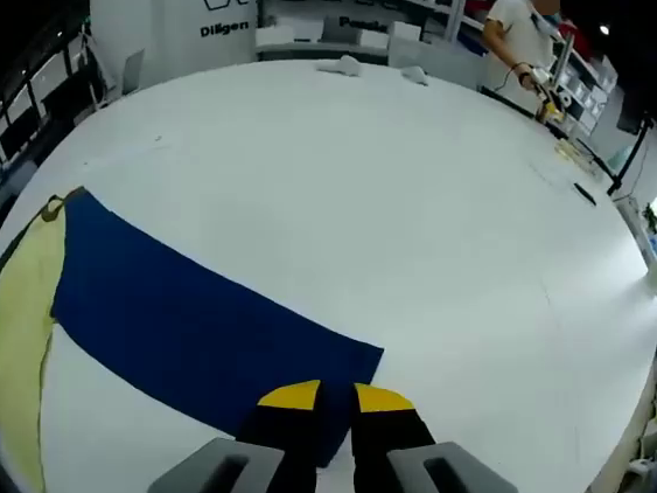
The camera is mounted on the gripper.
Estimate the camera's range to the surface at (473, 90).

0.791 m.

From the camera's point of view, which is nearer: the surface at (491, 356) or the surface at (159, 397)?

The surface at (159, 397).

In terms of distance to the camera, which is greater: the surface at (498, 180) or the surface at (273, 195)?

The surface at (498, 180).

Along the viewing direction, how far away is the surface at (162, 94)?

0.496 m.

